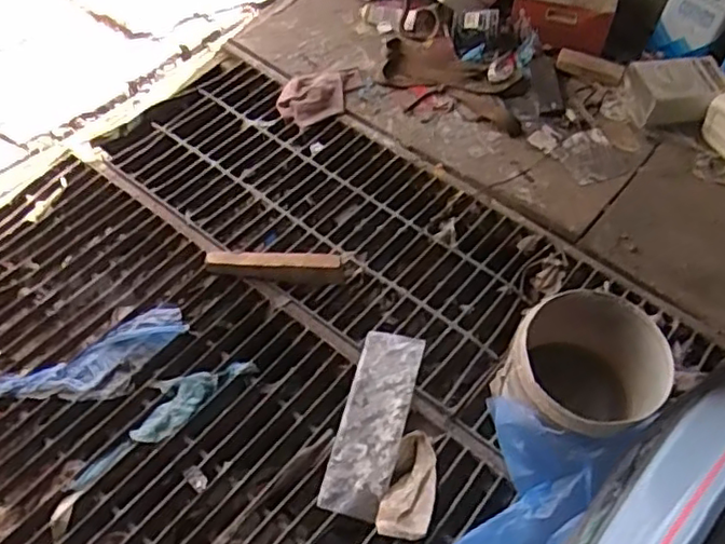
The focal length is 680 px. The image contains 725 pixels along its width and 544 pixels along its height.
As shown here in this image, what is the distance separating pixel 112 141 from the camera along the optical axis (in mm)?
1863

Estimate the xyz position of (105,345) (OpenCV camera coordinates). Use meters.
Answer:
(-0.554, 0.159, 1.460)

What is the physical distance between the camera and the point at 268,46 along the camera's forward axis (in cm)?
218.7

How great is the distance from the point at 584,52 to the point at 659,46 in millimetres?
218

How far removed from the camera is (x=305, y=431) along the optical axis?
1.361 metres

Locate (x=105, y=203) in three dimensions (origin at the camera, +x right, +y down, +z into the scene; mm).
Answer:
(-646, -172, 1702)

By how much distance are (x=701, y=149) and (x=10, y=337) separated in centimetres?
178.8

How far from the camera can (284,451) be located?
4.383 ft

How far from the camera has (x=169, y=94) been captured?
2008 millimetres

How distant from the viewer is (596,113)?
6.366 ft

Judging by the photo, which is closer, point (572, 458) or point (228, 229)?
point (572, 458)

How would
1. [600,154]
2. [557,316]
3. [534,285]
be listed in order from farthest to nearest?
[600,154] → [534,285] → [557,316]

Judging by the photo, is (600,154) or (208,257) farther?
(600,154)

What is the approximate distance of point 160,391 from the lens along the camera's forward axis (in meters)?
1.399

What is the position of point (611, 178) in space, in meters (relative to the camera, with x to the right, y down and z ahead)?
(0.662, -0.248, 1.806)

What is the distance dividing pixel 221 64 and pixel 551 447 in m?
1.474

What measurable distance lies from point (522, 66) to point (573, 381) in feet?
3.477

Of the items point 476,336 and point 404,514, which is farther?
point 476,336

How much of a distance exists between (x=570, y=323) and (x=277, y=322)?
0.621 m

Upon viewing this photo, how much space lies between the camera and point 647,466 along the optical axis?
751 mm

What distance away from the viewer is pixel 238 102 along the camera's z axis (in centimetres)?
193.2

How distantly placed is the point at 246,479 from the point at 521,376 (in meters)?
0.557

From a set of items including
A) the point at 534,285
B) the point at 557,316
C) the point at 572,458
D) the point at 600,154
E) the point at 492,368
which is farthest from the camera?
the point at 600,154
